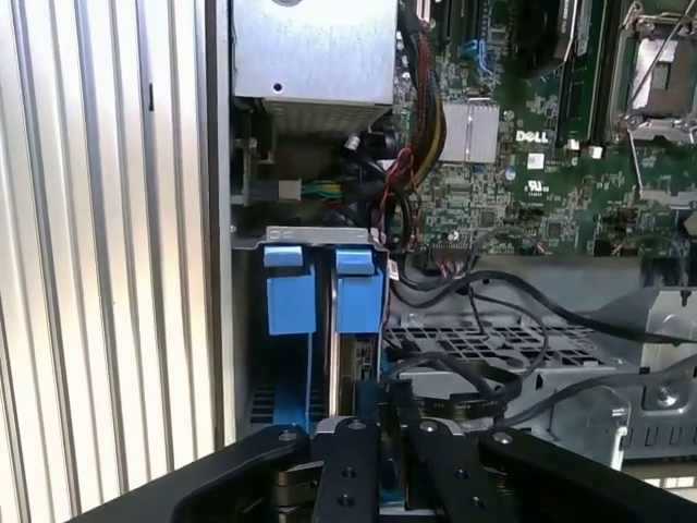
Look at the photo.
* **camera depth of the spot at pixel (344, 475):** 0.085 meters
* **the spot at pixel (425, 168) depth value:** 0.263 meters
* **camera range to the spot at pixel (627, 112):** 0.330 meters
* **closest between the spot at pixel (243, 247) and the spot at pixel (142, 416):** the spot at pixel (243, 247)
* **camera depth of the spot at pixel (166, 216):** 0.328 meters
